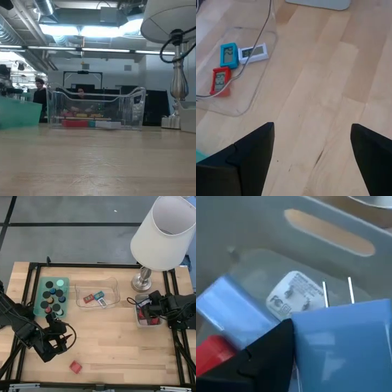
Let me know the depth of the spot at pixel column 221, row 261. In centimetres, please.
16.7 centimeters.
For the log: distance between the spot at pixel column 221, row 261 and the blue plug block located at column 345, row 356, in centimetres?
The distance is about 11.4 centimeters.
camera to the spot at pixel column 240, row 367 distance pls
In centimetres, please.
6.5 centimeters.
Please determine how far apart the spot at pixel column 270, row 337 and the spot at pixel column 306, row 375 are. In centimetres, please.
Looks like 2.3 centimeters.
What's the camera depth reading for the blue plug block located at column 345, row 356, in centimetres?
About 9.2 centimeters.
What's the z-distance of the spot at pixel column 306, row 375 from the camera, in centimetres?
Its depth is about 9.4 centimeters.
